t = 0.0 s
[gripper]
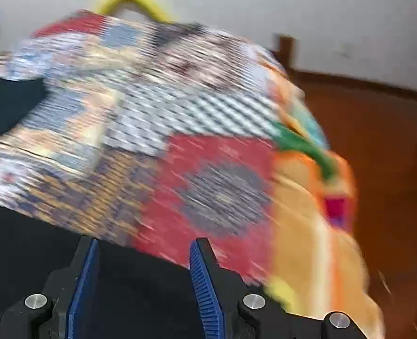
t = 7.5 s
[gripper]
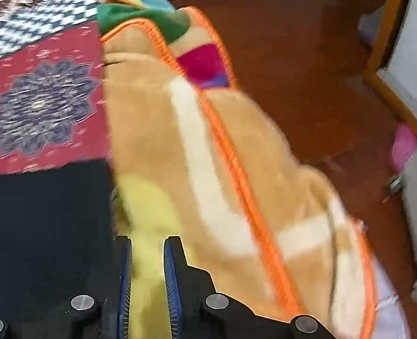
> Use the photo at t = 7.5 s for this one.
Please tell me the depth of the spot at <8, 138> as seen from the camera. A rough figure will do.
229 millimeters
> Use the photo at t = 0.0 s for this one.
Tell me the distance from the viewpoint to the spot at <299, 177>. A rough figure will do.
396 millimeters
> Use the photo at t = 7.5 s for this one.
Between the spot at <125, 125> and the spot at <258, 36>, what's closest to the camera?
the spot at <125, 125>
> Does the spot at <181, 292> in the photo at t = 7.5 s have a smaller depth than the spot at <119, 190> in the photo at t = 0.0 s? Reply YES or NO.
YES
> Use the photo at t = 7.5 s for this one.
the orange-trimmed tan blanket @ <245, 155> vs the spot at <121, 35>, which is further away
the spot at <121, 35>
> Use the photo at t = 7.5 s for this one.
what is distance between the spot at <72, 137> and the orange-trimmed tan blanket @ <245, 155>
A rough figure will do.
148 millimeters
